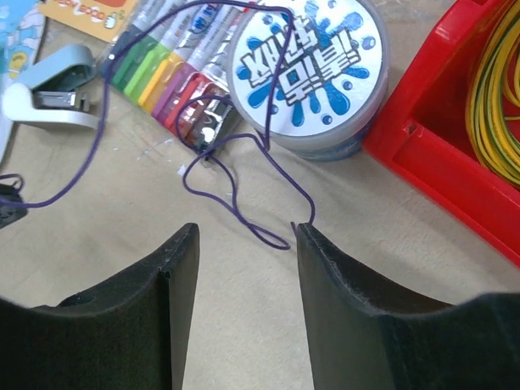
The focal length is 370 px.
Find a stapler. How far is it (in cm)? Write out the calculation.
Position in the image: (45, 101)
Opposite edges: (50, 55), (50, 127)
Size in the image = 127 - 55 = 72 px
Physical size ≈ 4.7 cm
Distance = focal length * physical size / size in the image = 370 * 4.7 / 72 = 24.2 cm
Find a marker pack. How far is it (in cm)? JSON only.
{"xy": [170, 71], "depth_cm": 22.1}
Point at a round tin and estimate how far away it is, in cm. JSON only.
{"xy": [330, 93], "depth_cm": 13.8}
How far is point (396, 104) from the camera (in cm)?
14.5
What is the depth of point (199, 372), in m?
0.226
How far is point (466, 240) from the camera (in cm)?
18.3
